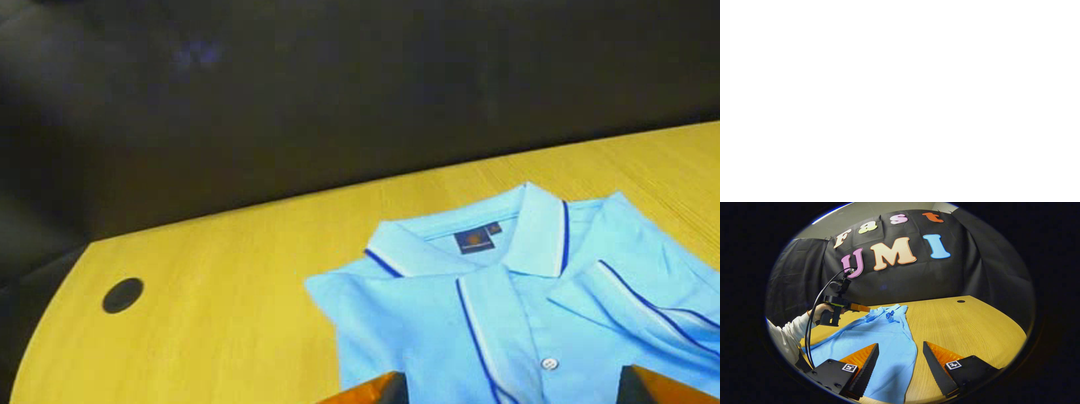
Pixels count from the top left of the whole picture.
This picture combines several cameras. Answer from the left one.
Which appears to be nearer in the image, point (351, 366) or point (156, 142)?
point (351, 366)

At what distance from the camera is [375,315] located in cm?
26.3

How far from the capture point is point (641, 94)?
16.08 inches

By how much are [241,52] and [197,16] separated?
2.56 inches

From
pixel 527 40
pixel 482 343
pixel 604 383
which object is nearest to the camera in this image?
pixel 604 383

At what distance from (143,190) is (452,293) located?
0.377m

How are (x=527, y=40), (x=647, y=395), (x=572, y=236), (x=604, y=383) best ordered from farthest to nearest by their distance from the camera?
(x=527, y=40) > (x=572, y=236) > (x=604, y=383) > (x=647, y=395)

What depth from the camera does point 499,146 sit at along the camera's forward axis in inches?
17.64

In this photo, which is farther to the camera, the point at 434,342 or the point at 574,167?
the point at 574,167

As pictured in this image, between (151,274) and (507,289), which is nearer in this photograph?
(507,289)

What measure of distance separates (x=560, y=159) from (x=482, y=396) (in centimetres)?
32.2

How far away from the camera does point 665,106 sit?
415 millimetres

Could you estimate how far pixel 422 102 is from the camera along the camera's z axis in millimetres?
416

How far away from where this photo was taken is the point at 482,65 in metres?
0.394

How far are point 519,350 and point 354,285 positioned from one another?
0.412 ft

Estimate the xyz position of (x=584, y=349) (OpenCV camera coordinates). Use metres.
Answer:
(0.121, 0.097, 0.203)

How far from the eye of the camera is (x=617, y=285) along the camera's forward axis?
218 mm

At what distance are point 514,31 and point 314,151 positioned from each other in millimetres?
247

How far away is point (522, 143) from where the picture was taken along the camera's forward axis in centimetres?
44.9

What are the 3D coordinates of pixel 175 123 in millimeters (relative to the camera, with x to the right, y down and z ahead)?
(-200, -89, 414)

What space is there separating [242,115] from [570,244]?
0.336 m

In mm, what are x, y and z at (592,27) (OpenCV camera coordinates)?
(229, -218, 365)

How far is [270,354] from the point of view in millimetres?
266
